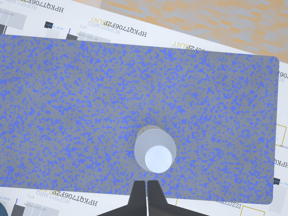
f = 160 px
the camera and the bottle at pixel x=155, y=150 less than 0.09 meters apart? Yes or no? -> no
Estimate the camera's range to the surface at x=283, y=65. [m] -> about 0.318 meters
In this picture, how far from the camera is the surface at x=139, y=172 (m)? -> about 0.305 meters
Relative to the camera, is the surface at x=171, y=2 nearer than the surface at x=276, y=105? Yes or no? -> no
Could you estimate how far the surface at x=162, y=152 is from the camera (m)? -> about 0.179 meters
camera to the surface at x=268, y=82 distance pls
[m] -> about 0.315 meters
